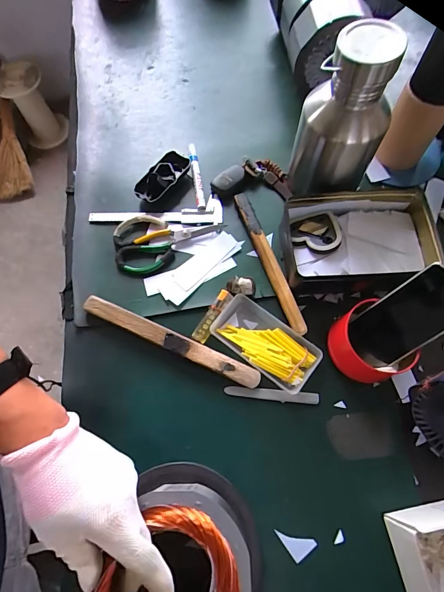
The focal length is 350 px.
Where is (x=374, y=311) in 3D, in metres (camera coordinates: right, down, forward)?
(0.441, 0.044, 1.007)

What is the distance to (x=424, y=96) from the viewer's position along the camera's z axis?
0.515 metres

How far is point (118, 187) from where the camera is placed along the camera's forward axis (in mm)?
625

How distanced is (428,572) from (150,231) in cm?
59.0

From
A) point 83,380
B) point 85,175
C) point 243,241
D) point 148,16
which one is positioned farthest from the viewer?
point 148,16

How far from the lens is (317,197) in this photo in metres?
0.553

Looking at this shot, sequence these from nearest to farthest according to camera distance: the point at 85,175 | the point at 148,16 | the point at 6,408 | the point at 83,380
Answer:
the point at 6,408 → the point at 83,380 → the point at 85,175 → the point at 148,16

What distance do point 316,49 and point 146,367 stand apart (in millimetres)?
622

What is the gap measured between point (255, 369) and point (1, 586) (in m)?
0.386

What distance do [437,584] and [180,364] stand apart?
1.281ft

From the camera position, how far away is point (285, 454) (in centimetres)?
47.3

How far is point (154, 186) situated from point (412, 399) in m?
0.514

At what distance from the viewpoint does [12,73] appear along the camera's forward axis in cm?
141.4

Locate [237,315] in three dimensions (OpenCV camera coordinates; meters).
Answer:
(0.024, 0.031, 0.541)

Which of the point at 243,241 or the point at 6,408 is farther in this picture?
the point at 243,241

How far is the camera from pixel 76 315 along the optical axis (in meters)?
0.540

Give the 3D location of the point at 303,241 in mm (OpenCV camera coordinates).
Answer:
(130, -86, 553)

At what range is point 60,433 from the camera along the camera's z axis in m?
0.293

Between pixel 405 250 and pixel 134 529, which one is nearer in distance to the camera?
pixel 134 529

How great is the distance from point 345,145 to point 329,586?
0.566m

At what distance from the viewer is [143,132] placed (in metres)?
0.695

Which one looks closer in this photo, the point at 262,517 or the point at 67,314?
the point at 262,517

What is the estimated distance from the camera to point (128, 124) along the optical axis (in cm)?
69.6
